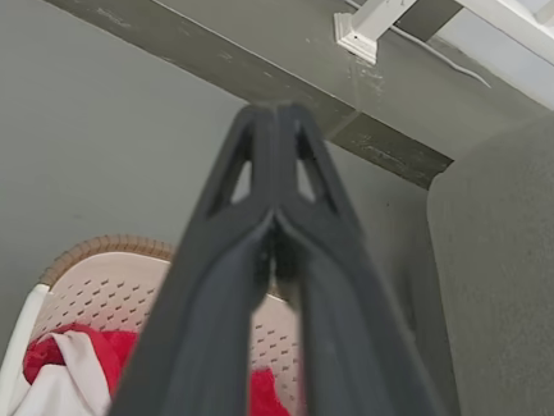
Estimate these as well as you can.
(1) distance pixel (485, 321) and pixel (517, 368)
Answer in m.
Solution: About 0.055 meters.
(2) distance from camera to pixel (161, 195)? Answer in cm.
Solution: About 66.9 centimeters.
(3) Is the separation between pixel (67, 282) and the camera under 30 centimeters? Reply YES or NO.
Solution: NO.
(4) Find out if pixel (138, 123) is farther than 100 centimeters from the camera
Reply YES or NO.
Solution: NO.
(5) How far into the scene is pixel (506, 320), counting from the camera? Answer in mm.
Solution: About 604 millimeters.
